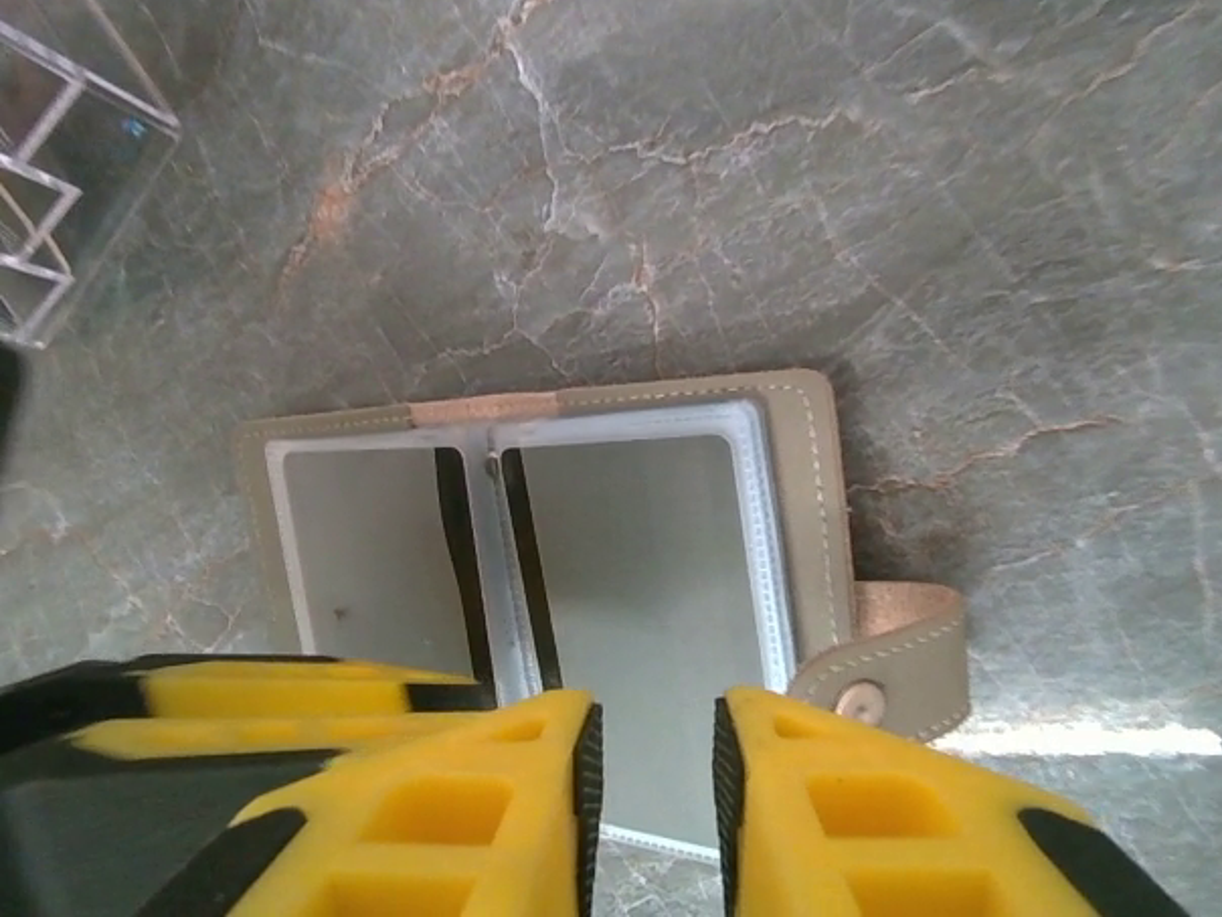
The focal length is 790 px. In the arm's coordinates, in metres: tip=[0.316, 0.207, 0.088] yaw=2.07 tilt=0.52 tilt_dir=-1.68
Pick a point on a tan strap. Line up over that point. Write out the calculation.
Tan strap: pixel (897, 679)
Spot straight below the gripper: (790, 571)
Error right in the picture ~ 0.023 m
Error up in the picture ~ -0.009 m
Picture right, in the arm's axes = (cos(yaw), sin(yaw)) = (cos(2.07), sin(2.07)) = (-0.479, 0.878)
Picture up, in the arm's axes = (-sin(yaw), cos(yaw)) = (-0.878, -0.479)
Move = error right * picture right + error up * picture up = 0.023 * (-0.479, 0.878) + (-0.009) * (-0.878, -0.479) = (-0.003, 0.025) m
Target = tip + move = (0.316, 0.207) + (-0.003, 0.025) = (0.313, 0.232) m
Length of the move = sqrt((-0.003)**2 + 0.025**2) = 0.025 m
Already lined up (within 0.02 m)? 0.025 >= 0.02, so no
